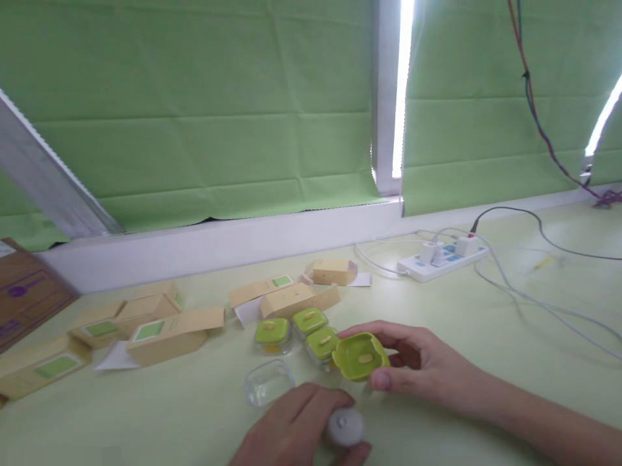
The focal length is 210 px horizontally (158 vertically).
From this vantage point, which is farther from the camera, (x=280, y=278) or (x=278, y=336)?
(x=280, y=278)

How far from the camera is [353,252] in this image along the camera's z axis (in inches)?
21.92

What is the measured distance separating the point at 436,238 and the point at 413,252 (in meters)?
0.113

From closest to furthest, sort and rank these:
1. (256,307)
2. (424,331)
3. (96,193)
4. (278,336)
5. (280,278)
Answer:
(424,331), (278,336), (256,307), (280,278), (96,193)

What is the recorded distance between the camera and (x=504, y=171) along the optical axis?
23.58 inches

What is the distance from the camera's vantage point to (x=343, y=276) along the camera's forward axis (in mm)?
412

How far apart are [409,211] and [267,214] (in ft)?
1.331

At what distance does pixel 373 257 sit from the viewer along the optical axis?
50.4 centimetres

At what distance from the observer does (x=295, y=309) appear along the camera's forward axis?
329mm

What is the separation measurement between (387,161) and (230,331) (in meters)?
0.645

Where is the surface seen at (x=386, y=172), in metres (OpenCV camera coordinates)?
(0.226, -0.238, 0.616)

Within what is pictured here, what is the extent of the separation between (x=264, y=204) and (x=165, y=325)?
1.323ft

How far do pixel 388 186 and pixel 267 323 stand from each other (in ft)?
1.899

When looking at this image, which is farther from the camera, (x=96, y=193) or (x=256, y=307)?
(x=96, y=193)

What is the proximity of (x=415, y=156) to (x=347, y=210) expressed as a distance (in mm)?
243

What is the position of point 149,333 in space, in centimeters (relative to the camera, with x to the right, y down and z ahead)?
(-22.5, 18.7, 30.8)

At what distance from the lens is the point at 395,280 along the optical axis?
415 mm

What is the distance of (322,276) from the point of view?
1.402 ft

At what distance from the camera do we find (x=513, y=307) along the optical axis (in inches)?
12.45

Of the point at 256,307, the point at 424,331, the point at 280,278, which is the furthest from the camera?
the point at 280,278

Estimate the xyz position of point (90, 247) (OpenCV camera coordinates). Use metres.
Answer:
(-0.537, 0.047, 0.552)

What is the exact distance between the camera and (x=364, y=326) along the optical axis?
217 millimetres

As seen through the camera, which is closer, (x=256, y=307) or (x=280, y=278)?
(x=256, y=307)
